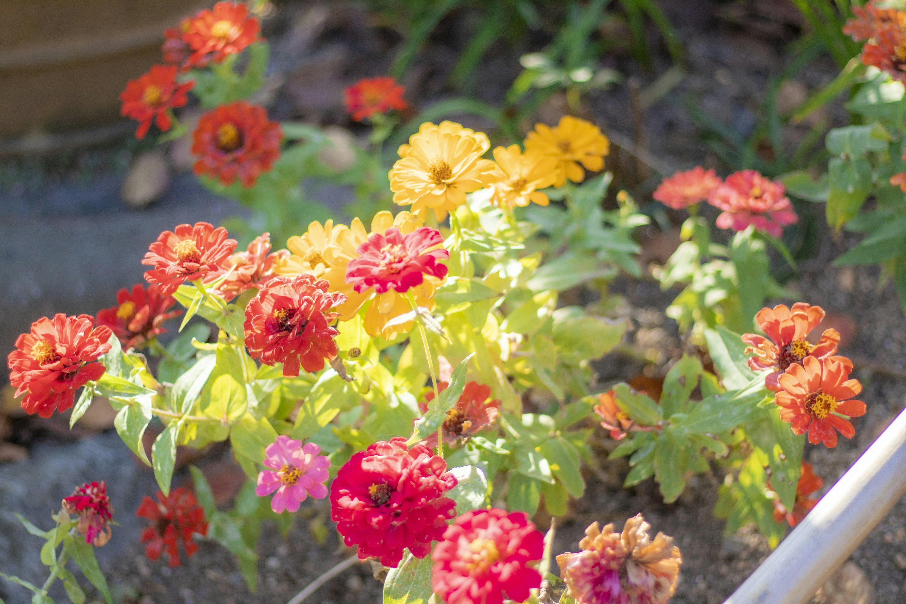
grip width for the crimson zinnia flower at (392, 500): 52 mm
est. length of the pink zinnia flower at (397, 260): 43 mm
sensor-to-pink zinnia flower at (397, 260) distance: 426 mm
